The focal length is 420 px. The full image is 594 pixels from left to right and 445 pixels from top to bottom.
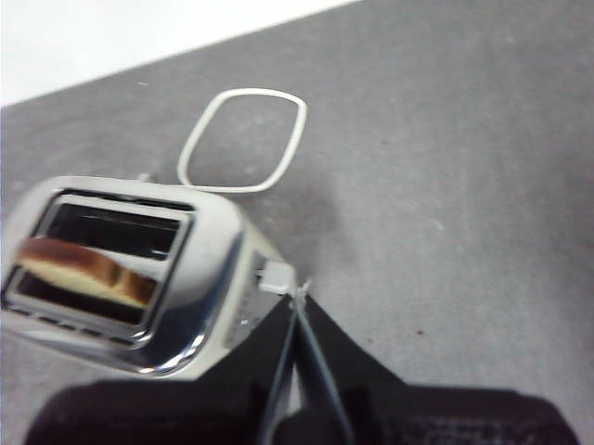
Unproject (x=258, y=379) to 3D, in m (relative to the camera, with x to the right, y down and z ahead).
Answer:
(-0.009, 0.030, 0.080)

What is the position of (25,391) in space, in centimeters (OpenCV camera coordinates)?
(-35.7, 21.8, 53.4)

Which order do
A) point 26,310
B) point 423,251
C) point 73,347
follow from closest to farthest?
point 73,347
point 26,310
point 423,251

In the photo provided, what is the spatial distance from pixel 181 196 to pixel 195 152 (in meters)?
0.276

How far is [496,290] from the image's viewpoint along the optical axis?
438mm

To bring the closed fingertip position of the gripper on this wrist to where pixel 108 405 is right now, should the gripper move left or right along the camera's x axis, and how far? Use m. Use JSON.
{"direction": "left", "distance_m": 0.025}

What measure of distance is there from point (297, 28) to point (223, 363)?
2.234 ft

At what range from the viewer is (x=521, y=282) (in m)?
0.435

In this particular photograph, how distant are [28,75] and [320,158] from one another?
1.853ft

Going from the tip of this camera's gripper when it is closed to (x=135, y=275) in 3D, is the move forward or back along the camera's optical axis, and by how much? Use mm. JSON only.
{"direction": "forward", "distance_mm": 199}

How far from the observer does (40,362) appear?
54.8 cm

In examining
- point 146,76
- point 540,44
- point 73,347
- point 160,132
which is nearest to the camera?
point 73,347

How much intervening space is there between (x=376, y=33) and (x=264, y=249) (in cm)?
41.5

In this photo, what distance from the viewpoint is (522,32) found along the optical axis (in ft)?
1.835

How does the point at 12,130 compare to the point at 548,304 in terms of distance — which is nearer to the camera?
the point at 548,304

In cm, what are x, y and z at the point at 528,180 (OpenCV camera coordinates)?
(25.3, -4.6, 47.6)

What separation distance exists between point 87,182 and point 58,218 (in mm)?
43

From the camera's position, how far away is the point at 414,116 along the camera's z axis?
0.550 m

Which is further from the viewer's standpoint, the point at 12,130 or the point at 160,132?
the point at 12,130

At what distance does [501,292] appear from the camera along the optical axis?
17.14 inches

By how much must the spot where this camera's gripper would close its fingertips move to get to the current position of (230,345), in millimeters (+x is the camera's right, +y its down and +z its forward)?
(-60, 76, 209)

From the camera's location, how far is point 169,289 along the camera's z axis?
0.329m

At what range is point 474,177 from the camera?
49.4 centimetres

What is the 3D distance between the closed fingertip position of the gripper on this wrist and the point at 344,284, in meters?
0.354

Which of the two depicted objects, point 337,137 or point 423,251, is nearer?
point 423,251

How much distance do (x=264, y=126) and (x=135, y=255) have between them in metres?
0.310

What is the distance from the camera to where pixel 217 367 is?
0.277 ft
